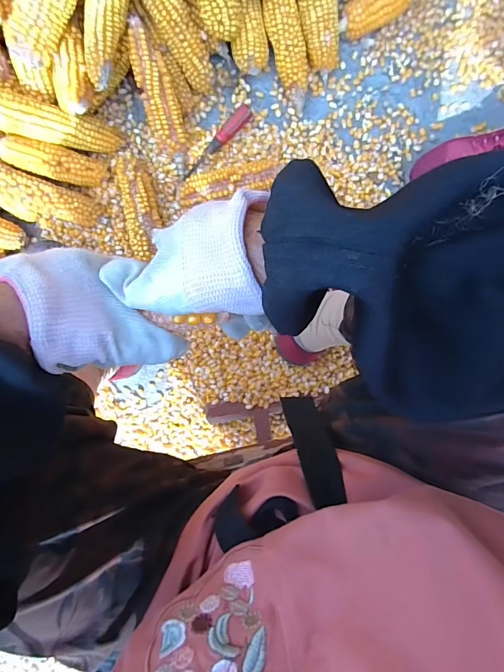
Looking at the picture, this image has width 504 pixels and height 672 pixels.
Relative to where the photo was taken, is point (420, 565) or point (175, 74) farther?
point (175, 74)

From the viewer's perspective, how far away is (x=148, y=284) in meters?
0.225

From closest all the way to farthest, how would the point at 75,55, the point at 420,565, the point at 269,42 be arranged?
the point at 420,565 → the point at 75,55 → the point at 269,42

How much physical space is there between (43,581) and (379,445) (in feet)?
0.835

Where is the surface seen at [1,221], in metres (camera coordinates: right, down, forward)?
(-0.362, -0.165, 0.551)

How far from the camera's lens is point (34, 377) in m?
0.207

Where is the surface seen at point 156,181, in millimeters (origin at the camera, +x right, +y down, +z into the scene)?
(-146, -237, 584)

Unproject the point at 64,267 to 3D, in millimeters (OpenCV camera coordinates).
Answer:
(-109, -40, 221)

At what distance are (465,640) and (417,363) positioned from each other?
0.369ft

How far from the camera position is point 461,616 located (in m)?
0.150

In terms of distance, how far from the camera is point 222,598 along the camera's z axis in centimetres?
20.3

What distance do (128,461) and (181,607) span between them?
16.3 centimetres

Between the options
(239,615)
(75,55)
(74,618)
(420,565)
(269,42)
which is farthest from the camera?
(269,42)

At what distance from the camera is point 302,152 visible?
1.874ft

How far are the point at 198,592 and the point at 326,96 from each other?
62.8cm

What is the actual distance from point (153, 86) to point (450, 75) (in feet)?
1.410

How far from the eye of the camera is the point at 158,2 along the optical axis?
1.547 ft

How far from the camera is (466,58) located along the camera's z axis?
558mm

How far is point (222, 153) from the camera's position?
572mm

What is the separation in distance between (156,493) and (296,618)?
0.173m

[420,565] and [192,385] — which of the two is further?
[192,385]

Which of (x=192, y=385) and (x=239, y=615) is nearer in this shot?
(x=239, y=615)

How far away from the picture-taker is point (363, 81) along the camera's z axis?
56.2 centimetres
